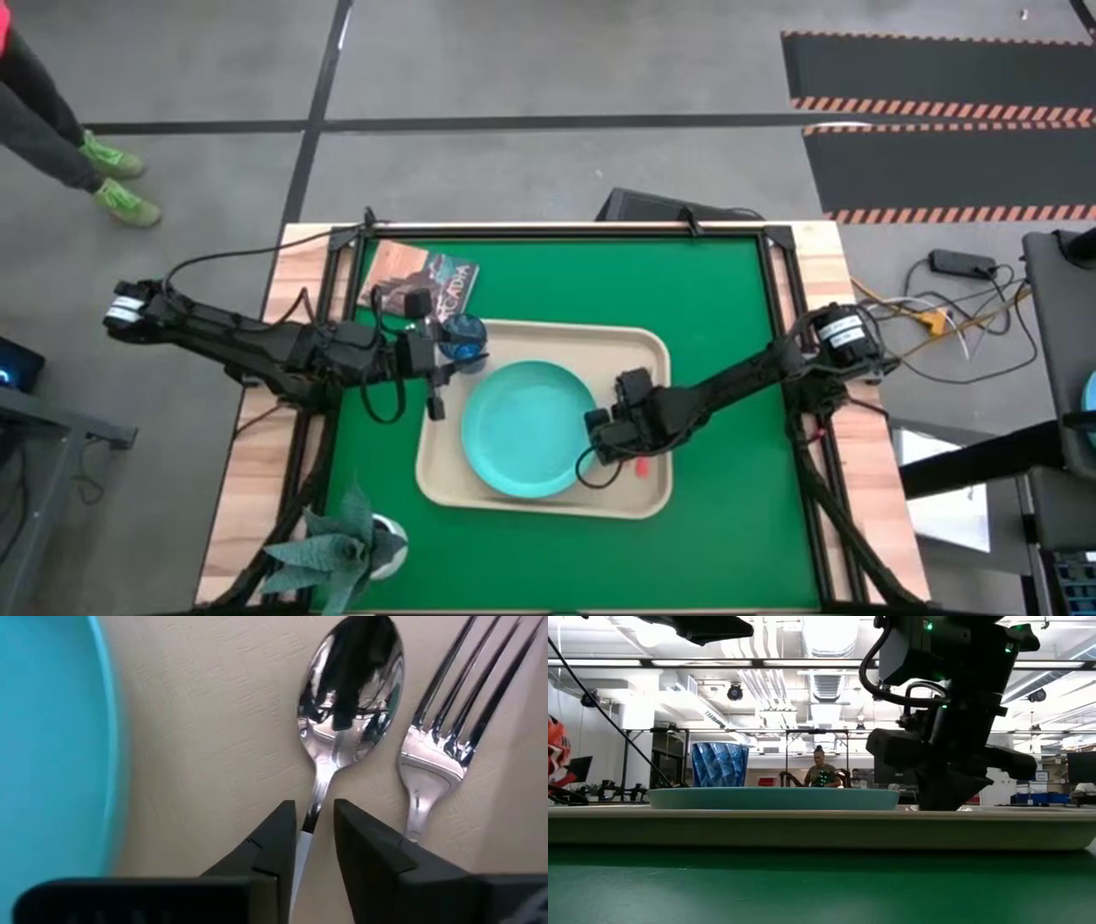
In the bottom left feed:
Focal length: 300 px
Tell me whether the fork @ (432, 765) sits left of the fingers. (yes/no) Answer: no
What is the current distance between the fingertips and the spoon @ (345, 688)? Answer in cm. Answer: About 4.6 centimetres.
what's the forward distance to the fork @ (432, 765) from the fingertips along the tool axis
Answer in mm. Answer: 6 millimetres along the approach axis.
